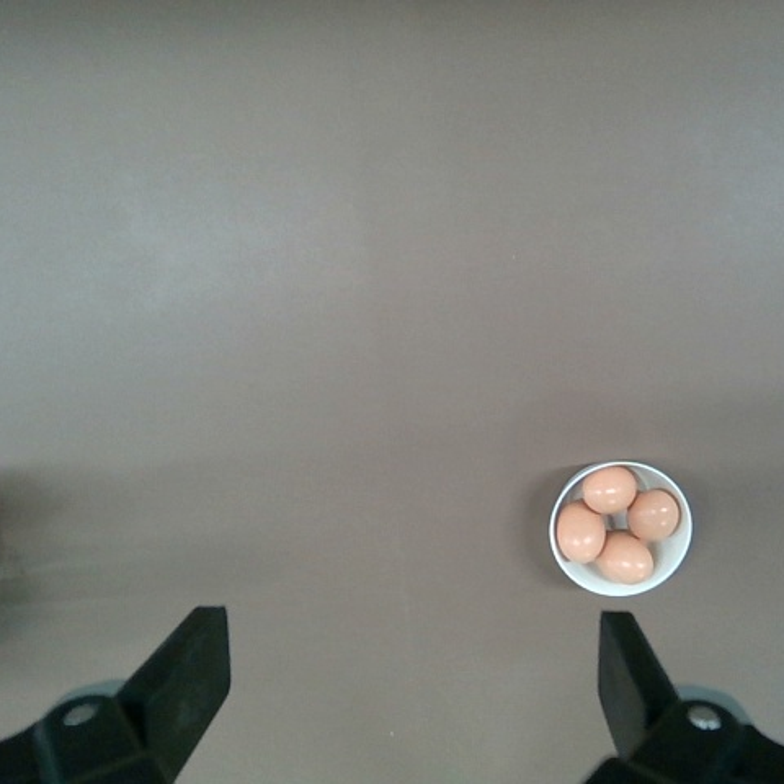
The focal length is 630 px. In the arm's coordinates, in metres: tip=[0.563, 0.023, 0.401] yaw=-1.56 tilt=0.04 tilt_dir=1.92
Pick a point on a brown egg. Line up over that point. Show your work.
Brown egg: pixel (655, 510)
Where the gripper would land: (461, 403)
Gap right in the picture ≈ 0.163 m
Gap up in the picture ≈ -0.086 m
Picture right, in the arm's axes = (cos(yaw), sin(yaw)) = (cos(-1.56), sin(-1.56)) = (0.011, -1.000)
Picture up, in the arm's axes = (-sin(yaw), cos(yaw)) = (1.000, 0.011)
Move = gap right × picture right + gap up × picture up = 0.163 × (0.011, -1.000) + (-0.086) × (1.000, 0.011) = (-0.084, -0.164) m
Target = tip + move = (0.563, 0.023) + (-0.084, -0.164) = (0.479, -0.141) m
Distance to move = √((-0.084)² + (-0.164)²) = 0.184 m
Lined up before the move (within 0.02 m)? 0.184 ≥ 0.02, so no
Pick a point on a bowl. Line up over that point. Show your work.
Bowl: pixel (670, 551)
Where the gripper would land: (461, 403)
Gap right in the picture ≈ 0.180 m
Gap up in the picture ≈ -0.125 m
Picture right, in the arm's axes = (cos(yaw), sin(yaw)) = (cos(-1.56), sin(-1.56)) = (0.011, -1.000)
Picture up, in the arm's axes = (-sin(yaw), cos(yaw)) = (1.000, 0.011)
Move = gap right × picture right + gap up × picture up = 0.180 × (0.011, -1.000) + (-0.125) × (1.000, 0.011) = (-0.123, -0.181) m
Target = tip + move = (0.563, 0.023) + (-0.123, -0.181) = (0.440, -0.158) m
Distance to move = √((-0.123)² + (-0.181)²) = 0.219 m
Lined up before the move (within 0.02 m)? 0.219 ≥ 0.02, so no
